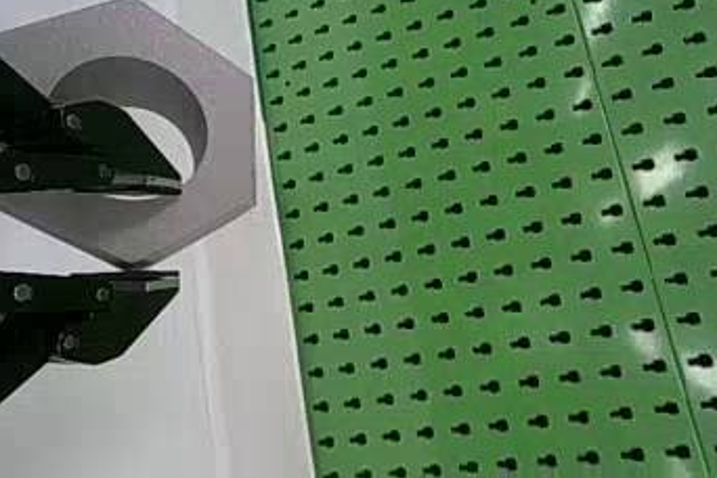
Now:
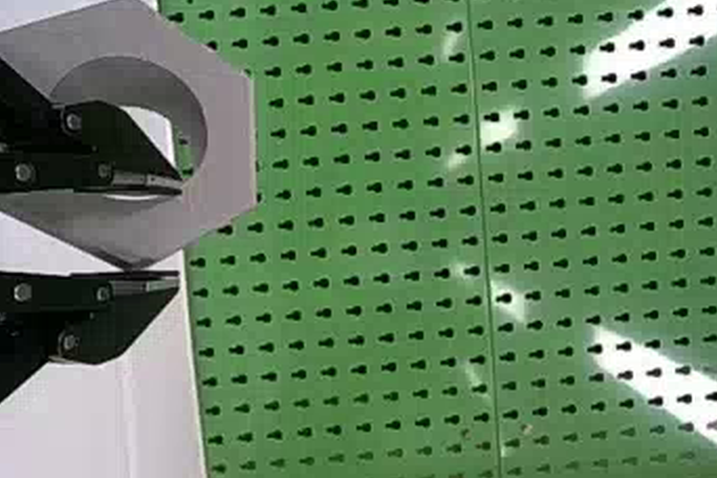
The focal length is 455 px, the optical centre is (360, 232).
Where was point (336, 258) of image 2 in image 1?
[461, 324]
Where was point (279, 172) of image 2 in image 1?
[387, 233]
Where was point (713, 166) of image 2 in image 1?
out of view
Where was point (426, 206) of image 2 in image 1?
[565, 249]
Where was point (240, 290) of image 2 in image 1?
[356, 368]
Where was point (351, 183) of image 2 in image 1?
[467, 234]
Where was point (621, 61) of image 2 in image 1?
out of view
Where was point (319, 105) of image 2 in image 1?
[421, 155]
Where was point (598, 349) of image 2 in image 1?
out of view
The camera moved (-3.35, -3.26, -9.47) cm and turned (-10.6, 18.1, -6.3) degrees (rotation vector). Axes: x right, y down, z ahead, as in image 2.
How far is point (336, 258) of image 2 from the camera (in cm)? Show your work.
In image 1: (461, 324)
Lens distortion: small
With the camera's turn undone = (461, 324) rotated by (10.6, -18.1, 6.3) degrees = (309, 240)
Disparity in x = 309 - 336 = -27 px
Pixels from centre = 309 - 360 = -51 px
Depth = (focal length × move right - pixels from centre × move ahead) / disparity = (455 × (-3.35) - (-51) × (-9.47)) / (-27) = (-1524.25 - 482.97) / (-27) = -2007.22 / (-27) = 74.3 cm
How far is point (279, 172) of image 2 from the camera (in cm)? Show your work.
In image 1: (387, 233)
Lens distortion: small
With the camera's turn undone = (387, 233) rotated by (10.6, -18.1, 6.3) degrees = (244, 141)
Disparity in x = 244 - 279 = -35 px
Pixels from centre = 244 - 360 = -116 px
Depth = (focal length × move right - pixels from centre × move ahead) / disparity = (455 × (-3.35) - (-116) × (-9.47)) / (-35) = (-1524.25 - 1098.52) / (-35) = -2622.77 / (-35) = 74.9 cm
